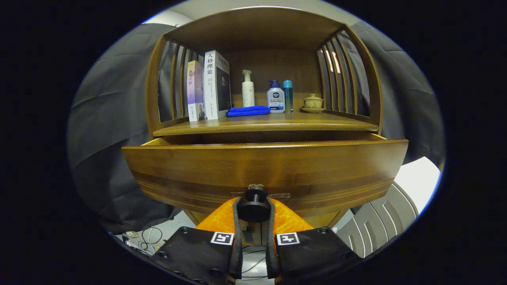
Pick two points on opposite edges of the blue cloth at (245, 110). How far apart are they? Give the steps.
Actual size ≈ 13.4 cm
Edge pixels: (227, 112), (269, 109)
Size in pixels = √((269 - 227)² + (112 - 109)²) = 42 px
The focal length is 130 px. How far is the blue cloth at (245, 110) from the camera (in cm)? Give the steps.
Depth = focal length × actual size / size in pixels = 130 × 13.4 / 42 = 41.5 cm
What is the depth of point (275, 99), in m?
0.410
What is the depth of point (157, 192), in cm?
17.9
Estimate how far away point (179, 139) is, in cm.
29.3
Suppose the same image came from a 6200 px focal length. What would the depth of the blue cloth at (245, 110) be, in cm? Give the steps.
Depth = focal length × actual size / size in pixels = 6200 × 13.4 / 42 = 1978.1 cm
